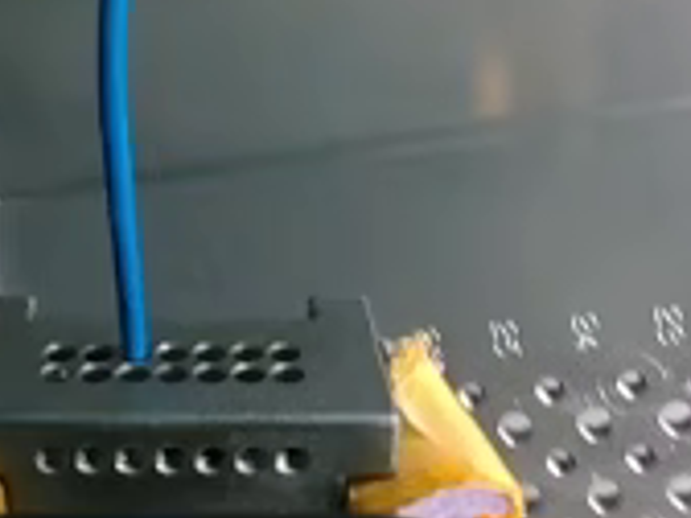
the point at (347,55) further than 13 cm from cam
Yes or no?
Yes.

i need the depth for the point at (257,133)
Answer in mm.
It's about 334 mm away.

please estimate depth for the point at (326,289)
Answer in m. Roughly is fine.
Somewhere near 0.34 m.

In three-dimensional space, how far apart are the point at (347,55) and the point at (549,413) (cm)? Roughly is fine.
I'd say 11 cm.

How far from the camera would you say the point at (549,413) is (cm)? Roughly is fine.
Somewhere near 34 cm.

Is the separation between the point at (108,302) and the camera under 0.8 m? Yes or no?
Yes.

